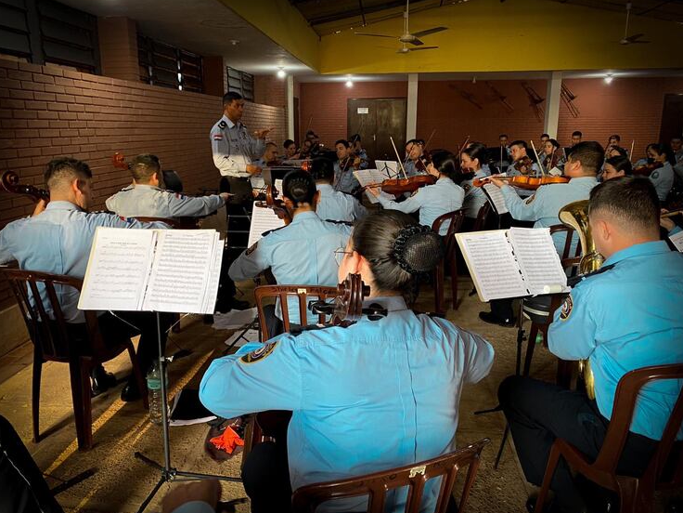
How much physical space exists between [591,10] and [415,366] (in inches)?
433

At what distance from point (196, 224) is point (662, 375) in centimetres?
317

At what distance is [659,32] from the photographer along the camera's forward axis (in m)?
9.50

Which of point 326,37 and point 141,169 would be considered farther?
point 326,37

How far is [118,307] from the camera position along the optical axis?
63.3 inches

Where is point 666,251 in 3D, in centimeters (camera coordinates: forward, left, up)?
(147, -98, 2)

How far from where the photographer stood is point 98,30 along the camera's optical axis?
5.17 meters

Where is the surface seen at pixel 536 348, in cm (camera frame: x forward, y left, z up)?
(325, -130, -61)

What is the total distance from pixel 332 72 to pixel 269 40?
13.8ft

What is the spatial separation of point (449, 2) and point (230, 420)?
9.67m

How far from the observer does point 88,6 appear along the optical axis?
15.3 ft

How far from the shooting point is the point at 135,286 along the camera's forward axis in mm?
1625

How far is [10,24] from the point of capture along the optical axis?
3878mm

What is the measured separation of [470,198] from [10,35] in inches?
162

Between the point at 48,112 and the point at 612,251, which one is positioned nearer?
the point at 612,251

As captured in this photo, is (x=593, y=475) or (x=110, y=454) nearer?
(x=593, y=475)

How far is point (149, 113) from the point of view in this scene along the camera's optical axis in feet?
17.6

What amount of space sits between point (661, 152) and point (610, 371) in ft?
21.6

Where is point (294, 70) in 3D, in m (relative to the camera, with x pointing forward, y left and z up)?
(9.77, 0.94, 3.74)

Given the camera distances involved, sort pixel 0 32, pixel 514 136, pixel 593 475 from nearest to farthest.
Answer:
pixel 593 475
pixel 0 32
pixel 514 136

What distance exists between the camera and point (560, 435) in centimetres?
157

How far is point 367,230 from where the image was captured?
1.15 metres

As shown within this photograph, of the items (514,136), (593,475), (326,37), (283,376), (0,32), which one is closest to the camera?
(283,376)
